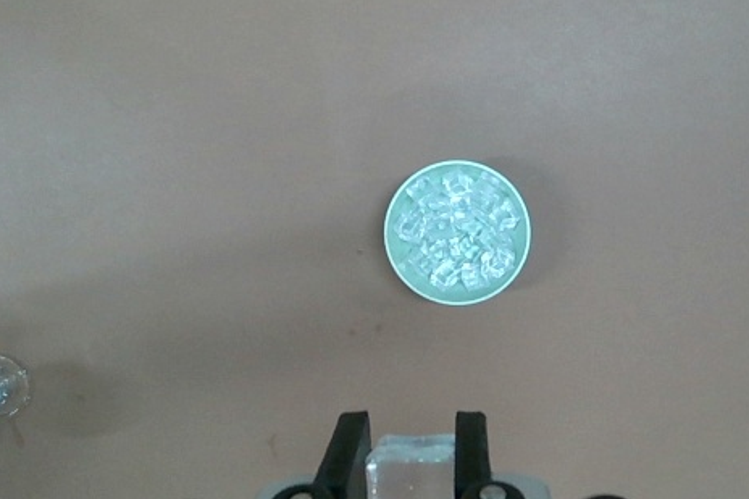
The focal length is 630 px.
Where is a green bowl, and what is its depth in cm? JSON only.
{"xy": [457, 296], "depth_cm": 59.7}
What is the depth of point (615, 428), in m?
0.652
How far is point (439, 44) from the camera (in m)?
0.602
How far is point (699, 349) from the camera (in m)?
0.637
